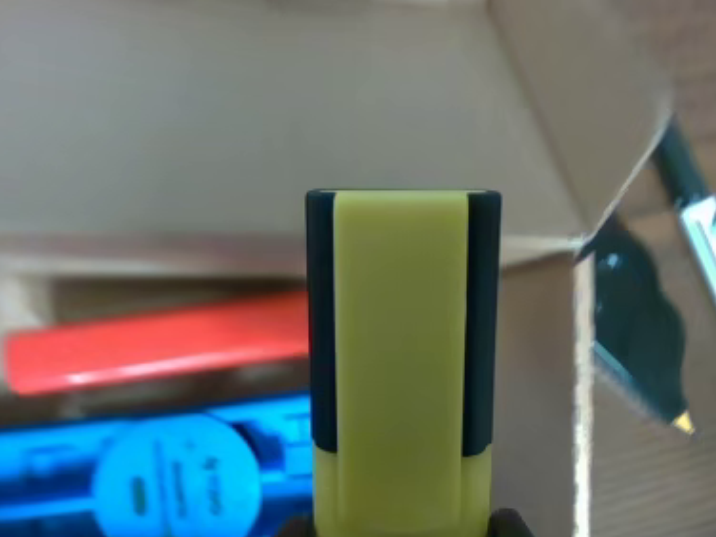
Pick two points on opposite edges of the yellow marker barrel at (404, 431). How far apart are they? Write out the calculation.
True span ≈ 2.2 cm
Endpoints: (313, 431), (490, 431)
Span in the image = 490 − 313 = 177 px
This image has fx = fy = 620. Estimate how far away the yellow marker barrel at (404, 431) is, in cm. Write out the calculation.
Depth = focal length × true span / span in the image = 620 × 2.2 / 177 = 7.7 cm
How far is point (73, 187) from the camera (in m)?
0.139
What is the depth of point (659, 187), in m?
0.267
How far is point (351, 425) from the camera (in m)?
0.077
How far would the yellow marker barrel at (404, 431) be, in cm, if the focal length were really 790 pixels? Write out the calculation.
Depth = focal length × true span / span in the image = 790 × 2.2 / 177 = 9.8 cm
